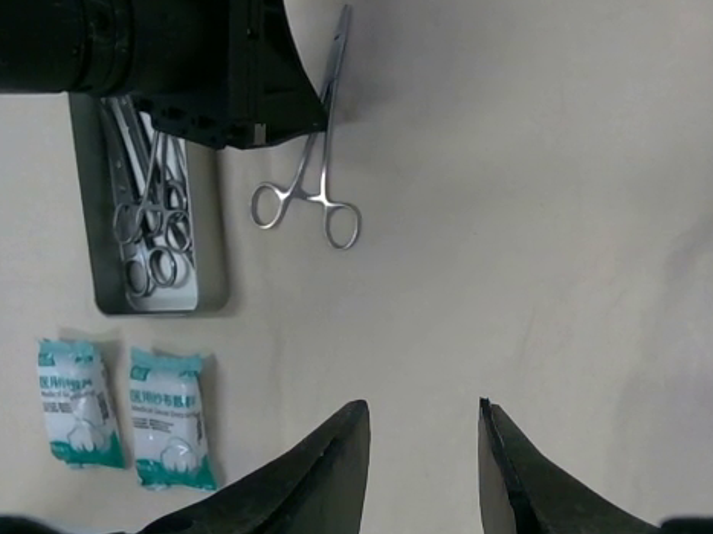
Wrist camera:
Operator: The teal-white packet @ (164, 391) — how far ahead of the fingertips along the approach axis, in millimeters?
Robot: 149 millimeters.
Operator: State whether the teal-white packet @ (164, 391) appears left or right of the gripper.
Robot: Left.
